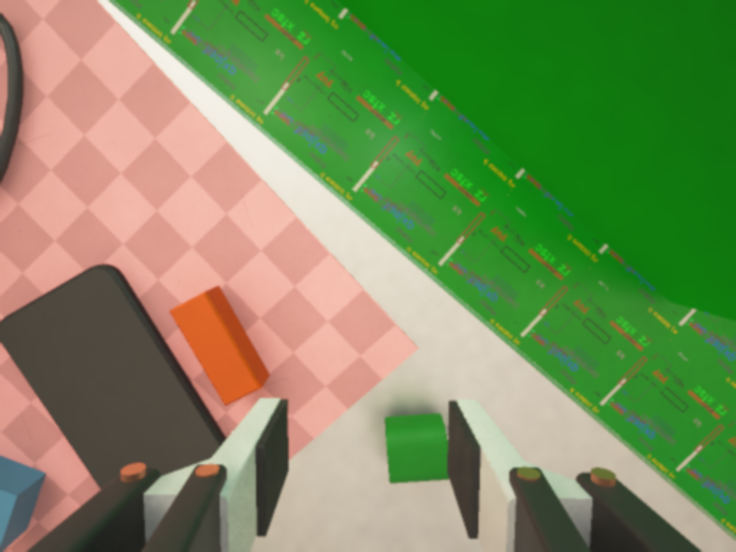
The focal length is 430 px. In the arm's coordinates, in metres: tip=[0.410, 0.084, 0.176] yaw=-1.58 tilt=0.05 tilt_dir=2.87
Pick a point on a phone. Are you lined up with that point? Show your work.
Phone: at (109, 377)
Where the gripper would land: (371, 340)
Offset right in the image ≈ -0.144 m
Offset up in the image ≈ -0.019 m
Image right, in the arm's axes = (cos(yaw), sin(yaw)) = (cos(-1.58), sin(-1.58)) = (-0.009, -1.000)
Image up, in the arm's axes = (-sin(yaw), cos(yaw)) = (1.000, -0.009)
Move = offset right × image right + offset up × image up = -0.144 × (-0.009, -1.000) + (-0.019) × (1.000, -0.009) = (-0.018, 0.144) m
Target = tip + move = (0.410, 0.084) + (-0.018, 0.144) = (0.392, 0.228) m
Distance to move = √((-0.018)² + 0.144²) = 0.145 m
Lined up (within 0.02 m)? 0.145 ≥ 0.02, so no
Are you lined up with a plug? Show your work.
Plug: at (416, 447)
Where the gripper would land: (371, 340)
Offset right in the image ≈ 0.023 m
Offset up in the image ≈ -0.049 m
Image right, in the arm's axes = (cos(yaw), sin(yaw)) = (cos(-1.58), sin(-1.58)) = (-0.009, -1.000)
Image up, in the arm's axes = (-sin(yaw), cos(yaw)) = (1.000, -0.009)
Move = offset right × image right + offset up × image up = 0.023 × (-0.009, -1.000) + (-0.049) × (1.000, -0.009) = (-0.049, -0.023) m
Target = tip + move = (0.410, 0.084) + (-0.049, -0.023) = (0.361, 0.061) m
Distance to move = √((-0.049)² + (-0.023)²) = 0.054 m
Lined up (within 0.02 m)? 0.054 ≥ 0.02, so no
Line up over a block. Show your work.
Block: at (220, 345)
Where the gripper would land: (371, 340)
Offset right in the image ≈ -0.077 m
Offset up in the image ≈ 0.002 m
Image right, in the arm's axes = (cos(yaw), sin(yaw)) = (cos(-1.58), sin(-1.58)) = (-0.009, -1.000)
Image up, in the arm's axes = (-sin(yaw), cos(yaw)) = (1.000, -0.009)
Move = offset right × image right + offset up × image up = -0.077 × (-0.009, -1.000) + 0.002 × (1.000, -0.009) = (0.003, 0.077) m
Target = tip + move = (0.410, 0.084) + (0.003, 0.077) = (0.413, 0.161) m
Distance to move = √(0.003² + 0.077²) = 0.077 m
Lined up before the move (within 0.02 m)? 0.077 ≥ 0.02, so no
